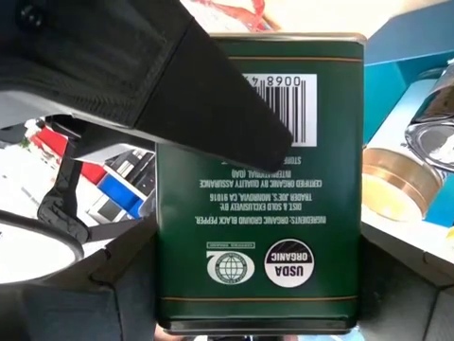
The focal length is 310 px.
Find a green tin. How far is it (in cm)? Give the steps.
Location: (259, 238)
Opposite edges: (158, 182), (360, 185)
Span in pixels = √((360 - 158)² + (185 - 182)²) = 202 px
Physical span ≈ 5.3 cm
Distance = focal length × physical span / span in pixels = 310 × 5.3 / 202 = 8.1 cm
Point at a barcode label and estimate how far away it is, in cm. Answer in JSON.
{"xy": [287, 90], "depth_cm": 7.8}
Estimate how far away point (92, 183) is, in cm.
335.6
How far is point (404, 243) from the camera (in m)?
0.078
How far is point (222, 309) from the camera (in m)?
0.081
